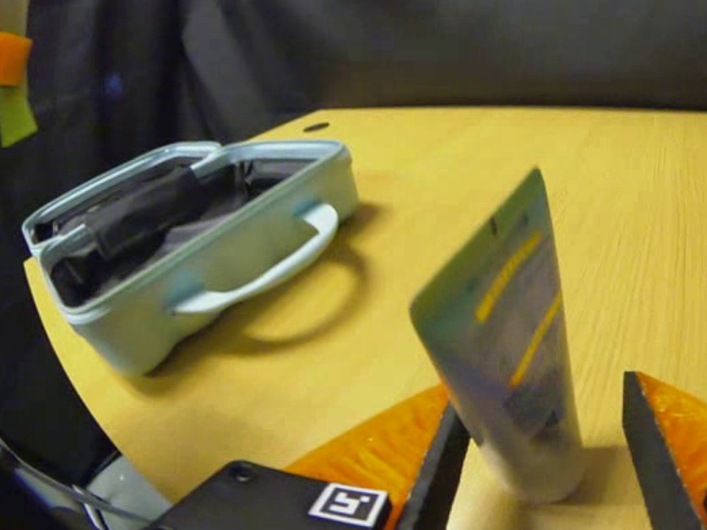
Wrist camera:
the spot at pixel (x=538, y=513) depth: 6.3 inches
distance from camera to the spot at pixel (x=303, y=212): 15.2 inches
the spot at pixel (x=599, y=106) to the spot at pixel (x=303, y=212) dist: 20.3 inches
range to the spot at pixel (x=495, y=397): 4.1 inches
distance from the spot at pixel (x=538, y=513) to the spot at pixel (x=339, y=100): 34.5 inches
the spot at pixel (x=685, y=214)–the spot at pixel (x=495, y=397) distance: 12.5 inches
